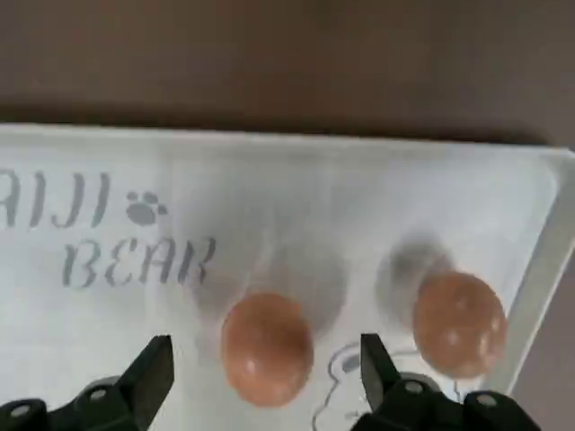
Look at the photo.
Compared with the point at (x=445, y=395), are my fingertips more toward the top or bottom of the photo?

top

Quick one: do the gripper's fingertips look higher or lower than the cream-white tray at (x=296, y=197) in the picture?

lower

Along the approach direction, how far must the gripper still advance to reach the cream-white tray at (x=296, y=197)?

0.8 centimetres

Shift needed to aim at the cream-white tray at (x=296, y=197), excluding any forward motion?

right: 1.2 centimetres; up: 6.3 centimetres

